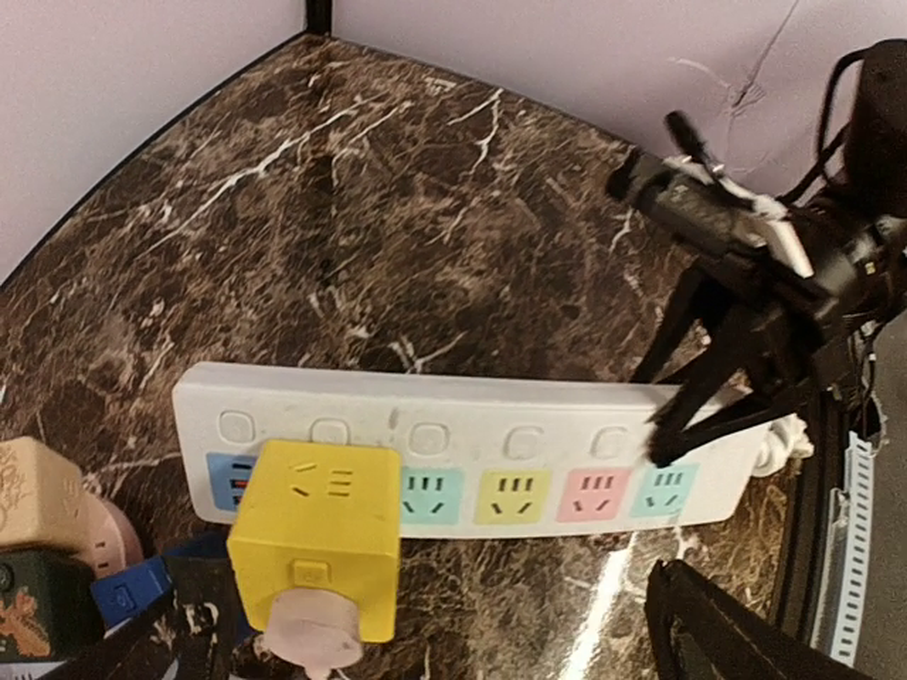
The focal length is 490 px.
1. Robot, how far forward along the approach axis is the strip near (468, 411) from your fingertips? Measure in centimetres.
10.5
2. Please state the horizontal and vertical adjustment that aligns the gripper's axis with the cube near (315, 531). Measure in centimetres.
left by 4.2 and down by 2.4
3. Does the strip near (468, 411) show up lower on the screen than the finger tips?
No
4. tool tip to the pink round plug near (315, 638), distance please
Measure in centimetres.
5.8
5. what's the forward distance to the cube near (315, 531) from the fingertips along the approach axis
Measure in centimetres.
4.1
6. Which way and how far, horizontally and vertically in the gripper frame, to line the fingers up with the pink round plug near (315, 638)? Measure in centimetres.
left by 3.9 and down by 4.1
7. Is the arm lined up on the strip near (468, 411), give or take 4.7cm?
Yes
